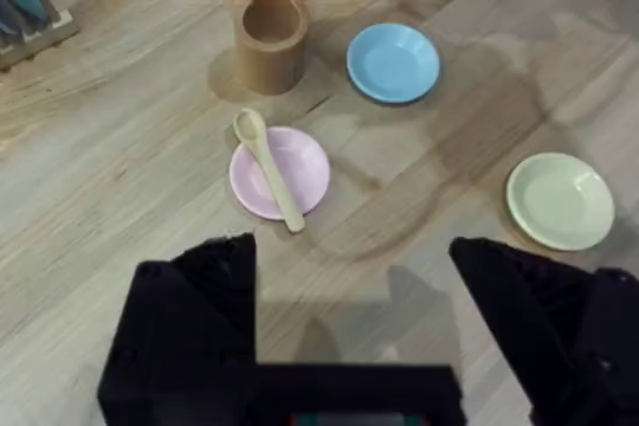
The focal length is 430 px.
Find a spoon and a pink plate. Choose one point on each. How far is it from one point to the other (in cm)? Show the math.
Spoon: at (269, 168), depth ≈ 33.4 cm
Pink plate: at (298, 167), depth ≈ 34.7 cm
Gap in the image plane ≈ 2.4 cm
Depth gap = 34.7 − 33.4 = 1.3 cm
Distance = √(gap in the image plane² + depth gap²) = √(2.4² + 1.3²) = 2.7 cm
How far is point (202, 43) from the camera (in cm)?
39.2
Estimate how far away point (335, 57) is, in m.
0.385
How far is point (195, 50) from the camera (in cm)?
39.0
